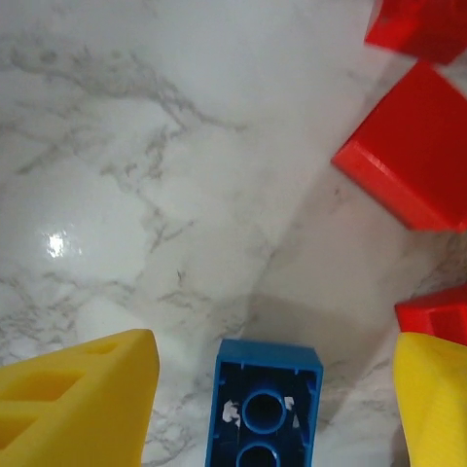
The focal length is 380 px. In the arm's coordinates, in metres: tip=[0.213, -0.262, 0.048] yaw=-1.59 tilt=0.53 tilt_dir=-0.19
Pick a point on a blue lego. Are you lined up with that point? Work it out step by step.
Blue lego: at (268, 383)
Where the gripper would land: (266, 316)
Error right in the image: about -0.001 m
Error up in the image: about -0.015 m
Image right, in the arm's axes = (cos(yaw), sin(yaw)) = (cos(-1.59), sin(-1.59)) = (-0.019, -1.000)
Image up, in the arm's axes = (-sin(yaw), cos(yaw)) = (1.000, -0.019)
Move = error right * image right + error up * image up = -0.001 * (-0.019, -1.000) + (-0.015) * (1.000, -0.019) = (-0.015, 0.001) m
New position = tip + move = (0.213, -0.262) + (-0.015, 0.001) = (0.198, -0.261) m
Length of the move = sqrt((-0.015)^2 + 0.001^2) = 0.015 m
Lined up (within 0.02 m)? 0.015 < 0.02, so yes
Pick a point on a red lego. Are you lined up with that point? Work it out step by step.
Red lego: at (425, 153)
Where the gripper would land: (266, 316)
Error right in the image: about 0.043 m
Error up in the image: about 0.052 m
Image right, in the arm's axes = (cos(yaw), sin(yaw)) = (cos(-1.59), sin(-1.59)) = (-0.019, -1.000)
Image up, in the arm's axes = (-sin(yaw), cos(yaw)) = (1.000, -0.019)
Move = error right * image right + error up * image up = 0.043 * (-0.019, -1.000) + 0.052 * (1.000, -0.019) = (0.051, -0.044) m
New position = tip + move = (0.213, -0.262) + (0.051, -0.044) = (0.264, -0.306) m
Length of the move = sqrt(0.051^2 + (-0.044)^2) = 0.067 m
Lined up (within 0.02 m)? 0.067 >= 0.02, so no
